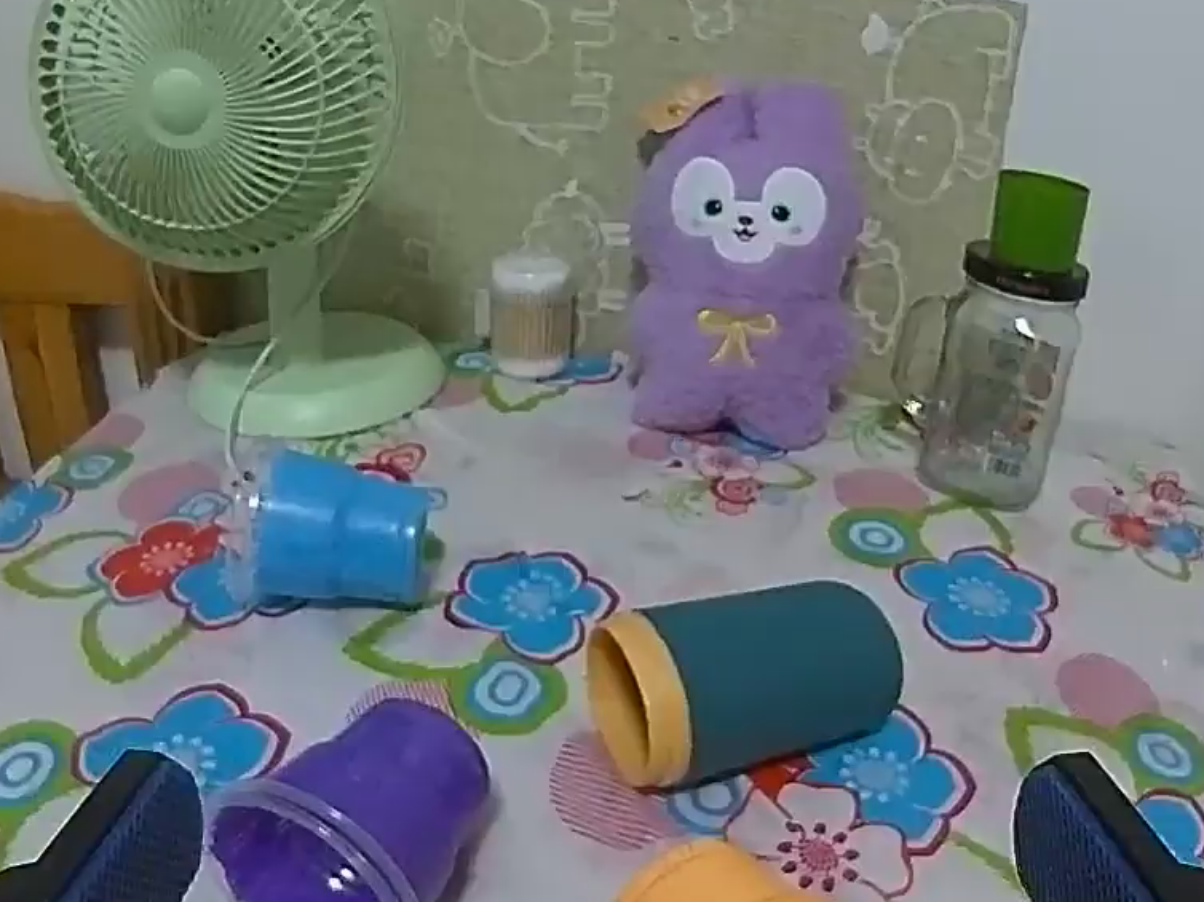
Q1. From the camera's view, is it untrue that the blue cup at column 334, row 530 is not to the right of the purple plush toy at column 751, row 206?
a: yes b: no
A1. b: no

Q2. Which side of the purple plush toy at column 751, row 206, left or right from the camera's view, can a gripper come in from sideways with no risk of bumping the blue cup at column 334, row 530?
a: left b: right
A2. b: right

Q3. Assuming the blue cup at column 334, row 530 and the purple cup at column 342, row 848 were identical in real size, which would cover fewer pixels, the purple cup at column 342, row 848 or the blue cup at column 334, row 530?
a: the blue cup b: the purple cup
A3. a: the blue cup

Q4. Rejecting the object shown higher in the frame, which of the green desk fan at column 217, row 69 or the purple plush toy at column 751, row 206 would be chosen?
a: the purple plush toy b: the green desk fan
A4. a: the purple plush toy

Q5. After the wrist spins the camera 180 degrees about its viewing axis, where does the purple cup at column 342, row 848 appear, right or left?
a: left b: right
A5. b: right

